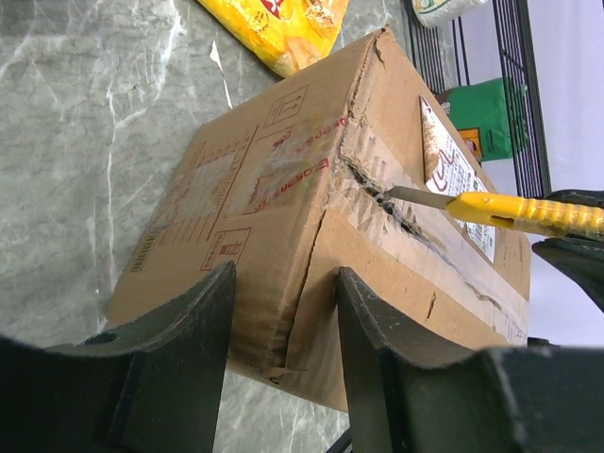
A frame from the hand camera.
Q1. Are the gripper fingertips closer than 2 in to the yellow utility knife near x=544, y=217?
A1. no

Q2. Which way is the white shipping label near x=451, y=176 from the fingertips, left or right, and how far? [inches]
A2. right: 3.8 in

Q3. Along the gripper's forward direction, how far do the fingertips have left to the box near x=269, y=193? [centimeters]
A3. 4.0 cm

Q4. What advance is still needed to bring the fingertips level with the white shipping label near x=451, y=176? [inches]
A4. 3.4 in

